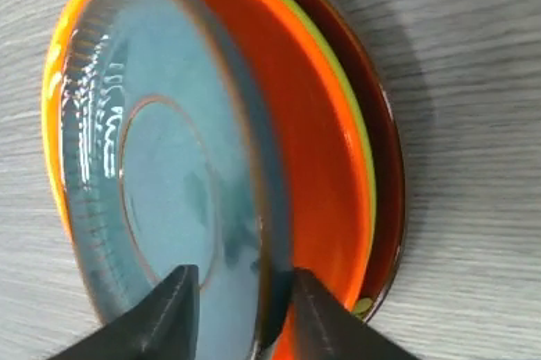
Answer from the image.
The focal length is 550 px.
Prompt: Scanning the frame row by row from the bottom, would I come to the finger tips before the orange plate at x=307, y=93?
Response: yes

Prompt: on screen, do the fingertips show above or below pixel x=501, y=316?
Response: above

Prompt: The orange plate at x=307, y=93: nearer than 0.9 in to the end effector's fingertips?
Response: no

